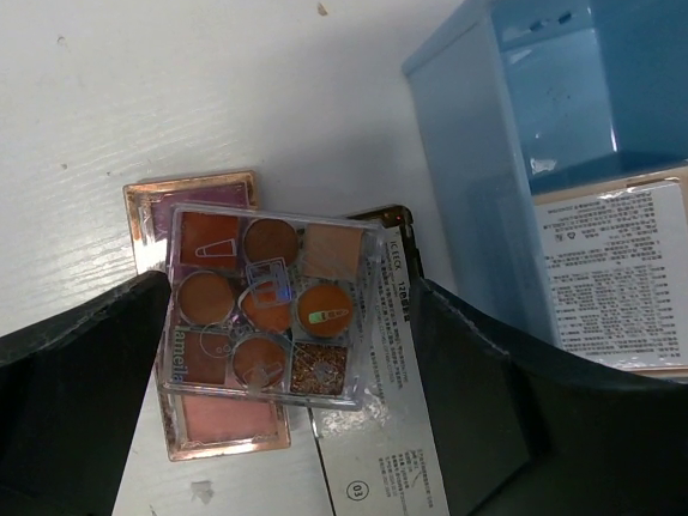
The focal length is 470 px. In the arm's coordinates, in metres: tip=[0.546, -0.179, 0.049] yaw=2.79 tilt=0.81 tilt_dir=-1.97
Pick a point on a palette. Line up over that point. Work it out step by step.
Palette: at (271, 325)
Spot straight below the gripper: (285, 281)
Error right in the picture ≈ -0.004 m
Error up in the picture ≈ -0.015 m
Picture right, in the arm's axes = (cos(yaw), sin(yaw)) = (cos(2.79), sin(2.79)) = (-0.939, 0.344)
Picture up, in the arm's axes = (-sin(yaw), cos(yaw)) = (-0.344, -0.939)
Move = error right × picture right + error up × picture up = -0.004 × (-0.939, 0.344) + (-0.015) × (-0.344, -0.939) = (0.009, 0.013) m
New position = tip + move = (0.546, -0.179) + (0.009, 0.013) = (0.555, -0.166) m
Distance to move = √(0.009² + 0.013²) = 0.016 m
Already lined up (within 0.02 m)? 0.016 < 0.02, so yes
